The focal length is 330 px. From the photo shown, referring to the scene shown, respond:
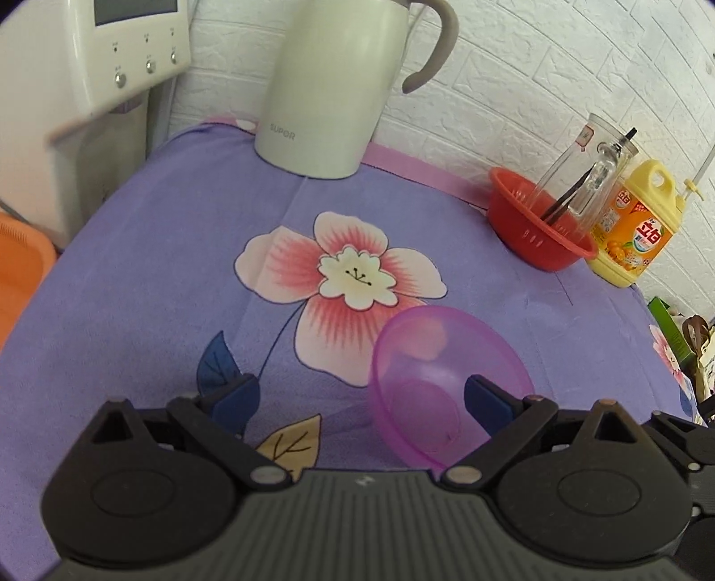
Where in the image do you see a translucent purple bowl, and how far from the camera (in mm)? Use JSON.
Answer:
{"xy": [439, 380], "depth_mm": 205}

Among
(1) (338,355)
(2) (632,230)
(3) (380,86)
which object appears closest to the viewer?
(1) (338,355)

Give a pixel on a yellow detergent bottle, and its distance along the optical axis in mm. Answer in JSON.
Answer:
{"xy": [634, 227], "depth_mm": 401}

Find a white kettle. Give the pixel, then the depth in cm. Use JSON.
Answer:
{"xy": [330, 90], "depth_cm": 26.2}

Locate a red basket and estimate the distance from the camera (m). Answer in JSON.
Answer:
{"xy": [536, 223], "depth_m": 0.321}

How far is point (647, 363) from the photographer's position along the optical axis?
1.144ft

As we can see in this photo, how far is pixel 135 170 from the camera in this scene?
373 mm

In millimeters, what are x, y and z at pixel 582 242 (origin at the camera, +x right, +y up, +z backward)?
(296, 76, -390)

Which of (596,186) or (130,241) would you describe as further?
(596,186)

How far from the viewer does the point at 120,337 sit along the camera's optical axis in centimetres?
14.2

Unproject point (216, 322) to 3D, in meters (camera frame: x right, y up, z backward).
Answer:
(-0.086, -0.015, -0.174)

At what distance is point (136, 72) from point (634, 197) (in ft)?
2.194

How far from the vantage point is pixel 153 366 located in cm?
14.1

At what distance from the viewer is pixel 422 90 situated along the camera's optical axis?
374mm

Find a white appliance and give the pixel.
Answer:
[111, 50]

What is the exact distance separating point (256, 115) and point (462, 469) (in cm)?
46.3

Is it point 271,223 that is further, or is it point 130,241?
point 271,223

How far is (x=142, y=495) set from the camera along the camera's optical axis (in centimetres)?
4.4

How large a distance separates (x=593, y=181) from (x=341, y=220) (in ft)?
1.006

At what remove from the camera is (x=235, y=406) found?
110 mm

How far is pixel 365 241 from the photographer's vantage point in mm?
275

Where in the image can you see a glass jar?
(585, 174)

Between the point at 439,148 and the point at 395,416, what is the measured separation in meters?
0.389
